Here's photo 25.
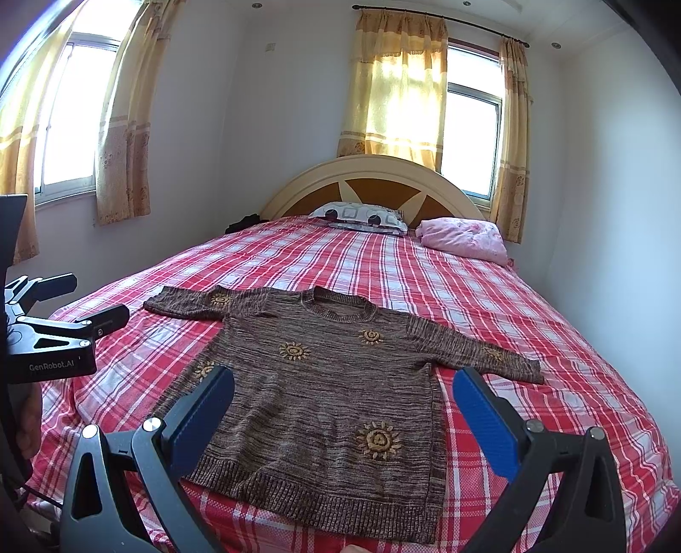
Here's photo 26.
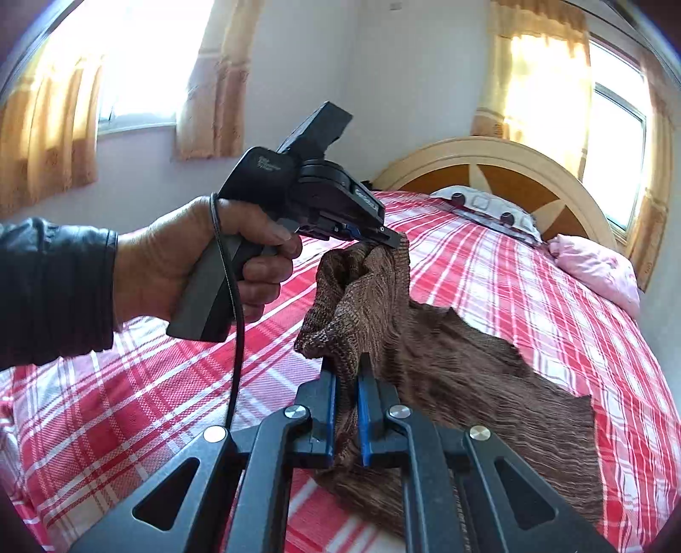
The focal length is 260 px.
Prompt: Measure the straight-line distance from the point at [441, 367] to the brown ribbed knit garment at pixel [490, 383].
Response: 0.06 m

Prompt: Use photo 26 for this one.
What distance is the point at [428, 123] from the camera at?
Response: 1.48 m

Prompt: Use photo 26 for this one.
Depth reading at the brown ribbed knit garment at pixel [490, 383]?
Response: 0.25 m

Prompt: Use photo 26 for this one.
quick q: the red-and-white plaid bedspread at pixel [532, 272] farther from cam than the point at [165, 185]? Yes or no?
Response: no

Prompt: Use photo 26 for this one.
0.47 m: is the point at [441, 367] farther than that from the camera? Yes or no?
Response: no

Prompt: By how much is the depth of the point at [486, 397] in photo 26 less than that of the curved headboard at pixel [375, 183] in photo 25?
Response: 1.62 m

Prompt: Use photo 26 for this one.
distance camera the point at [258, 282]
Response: 0.17 m

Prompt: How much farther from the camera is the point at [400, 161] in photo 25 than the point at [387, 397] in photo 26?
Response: 1.66 m

